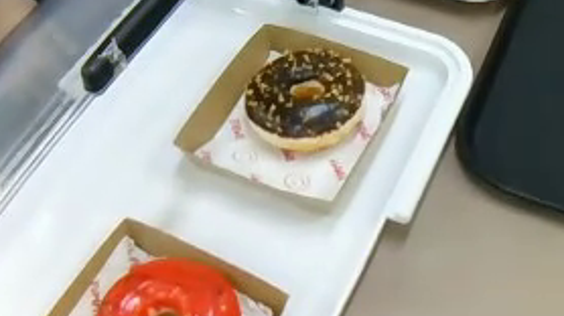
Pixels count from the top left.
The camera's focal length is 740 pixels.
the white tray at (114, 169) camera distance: 53 cm.
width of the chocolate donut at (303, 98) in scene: 9 cm.
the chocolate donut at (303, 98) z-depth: 55 cm.
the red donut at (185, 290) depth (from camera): 44 cm.
